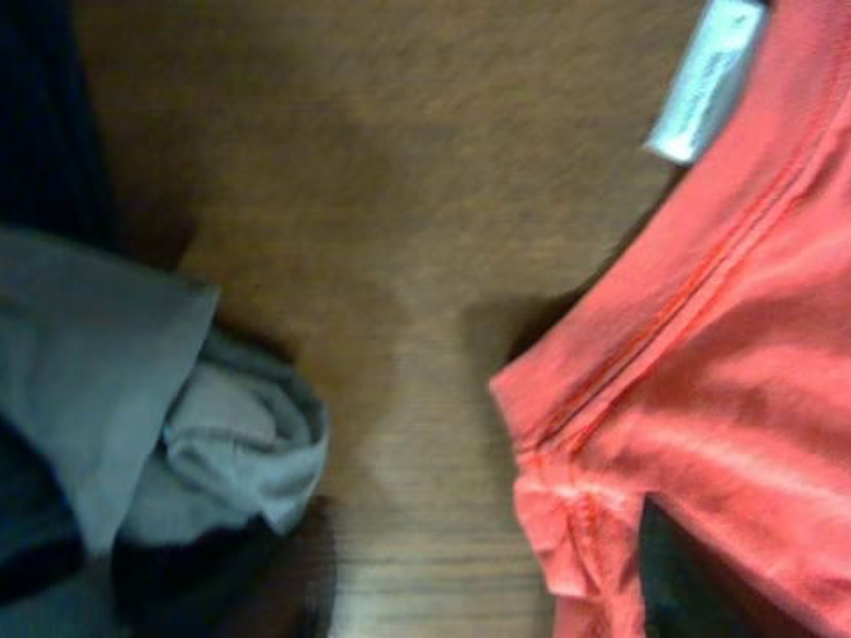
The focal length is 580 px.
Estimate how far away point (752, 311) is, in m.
0.14
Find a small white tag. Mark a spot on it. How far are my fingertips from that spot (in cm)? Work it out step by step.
Where the fingertips would meet: pixel (485, 523), depth: about 9.5 cm
Small white tag: pixel (708, 85), depth: about 12.5 cm
Ahead = object depth - fingertip depth = 12.5 - 9.5 = 3.0 cm
Right of the fingertips: about 4.8 cm
Down from the fingertips: about -8.5 cm
Distance = sqrt(ahead^2 + right^2 + down^2) = sqrt(3.0^2 + 4.8^2 + (-8.5)^2) = 10.2 cm
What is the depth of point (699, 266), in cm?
13.6
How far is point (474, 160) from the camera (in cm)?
13.3
